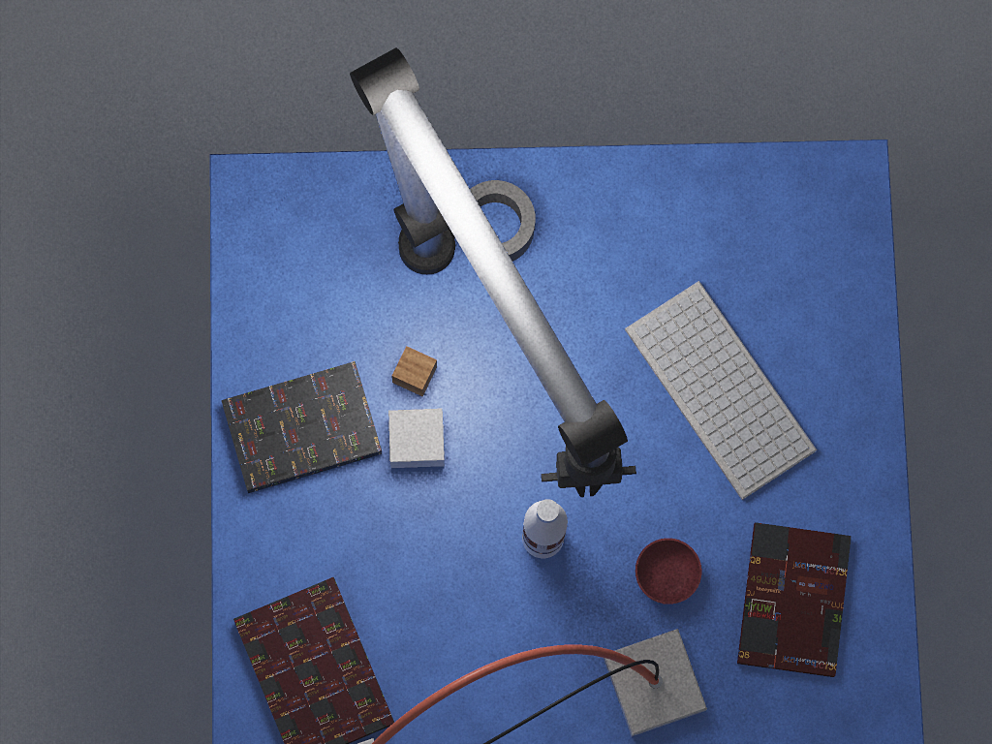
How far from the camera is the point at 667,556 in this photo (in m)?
3.950

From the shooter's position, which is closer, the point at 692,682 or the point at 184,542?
the point at 692,682

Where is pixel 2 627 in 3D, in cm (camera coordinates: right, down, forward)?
(-83.2, 43.0, 466.3)

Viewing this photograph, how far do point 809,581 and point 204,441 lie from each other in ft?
4.109

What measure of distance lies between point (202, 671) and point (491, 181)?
1114mm

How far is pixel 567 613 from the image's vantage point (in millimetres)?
3934

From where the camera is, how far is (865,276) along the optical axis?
4.048m

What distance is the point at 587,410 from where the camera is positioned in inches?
140.02

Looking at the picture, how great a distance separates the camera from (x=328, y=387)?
3976 mm

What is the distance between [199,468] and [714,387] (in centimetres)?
111.2

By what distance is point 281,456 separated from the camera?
155.65 inches

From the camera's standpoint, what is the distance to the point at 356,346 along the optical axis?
401.6 centimetres

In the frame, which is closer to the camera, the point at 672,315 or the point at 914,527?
the point at 672,315

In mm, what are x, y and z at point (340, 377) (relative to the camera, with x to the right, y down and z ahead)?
(-224, 8, 3980)

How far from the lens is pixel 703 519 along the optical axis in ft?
13.012

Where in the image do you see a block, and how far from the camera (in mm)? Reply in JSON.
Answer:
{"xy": [414, 371], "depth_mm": 3959}

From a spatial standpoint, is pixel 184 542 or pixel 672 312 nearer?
pixel 672 312

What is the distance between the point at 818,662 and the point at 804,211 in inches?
26.20

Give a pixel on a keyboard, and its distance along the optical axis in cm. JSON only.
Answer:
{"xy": [721, 390], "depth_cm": 399.0}
